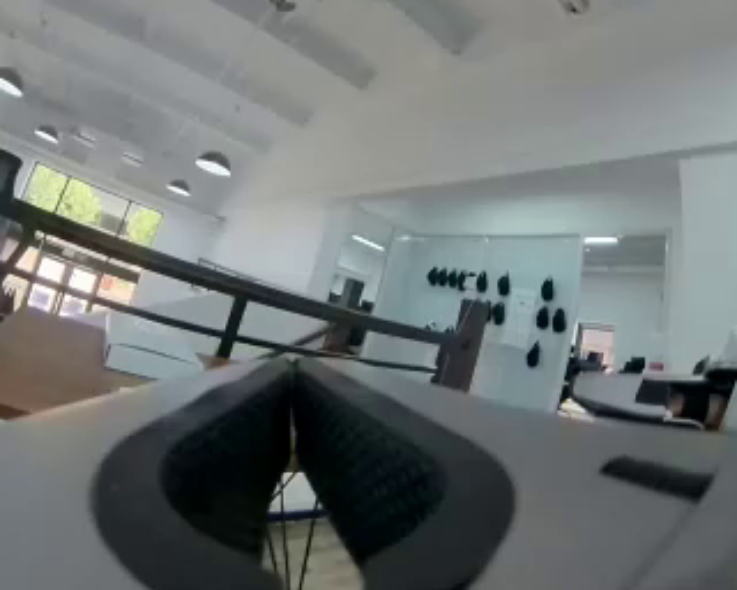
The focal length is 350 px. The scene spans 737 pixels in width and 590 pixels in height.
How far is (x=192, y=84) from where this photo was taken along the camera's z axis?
3922mm

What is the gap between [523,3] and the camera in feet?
7.154

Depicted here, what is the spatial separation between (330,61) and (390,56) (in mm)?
703

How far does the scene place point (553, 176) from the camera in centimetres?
232.4

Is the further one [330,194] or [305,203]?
[305,203]

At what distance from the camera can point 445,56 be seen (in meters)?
2.971

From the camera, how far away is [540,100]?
2229 mm

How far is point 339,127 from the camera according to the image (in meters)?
4.100

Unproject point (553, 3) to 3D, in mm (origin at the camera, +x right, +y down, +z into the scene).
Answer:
(1543, -2020, 1958)

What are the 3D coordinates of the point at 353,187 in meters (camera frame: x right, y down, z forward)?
(-0.139, -1.149, 3.670)

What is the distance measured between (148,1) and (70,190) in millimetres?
3600

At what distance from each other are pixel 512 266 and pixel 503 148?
2.161 m

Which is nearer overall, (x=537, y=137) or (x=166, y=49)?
(x=537, y=137)

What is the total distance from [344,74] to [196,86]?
2324 millimetres

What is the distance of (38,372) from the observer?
0.496 m

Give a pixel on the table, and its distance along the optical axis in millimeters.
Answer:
[21, 369], 467 millimeters

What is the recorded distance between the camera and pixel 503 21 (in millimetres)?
2476
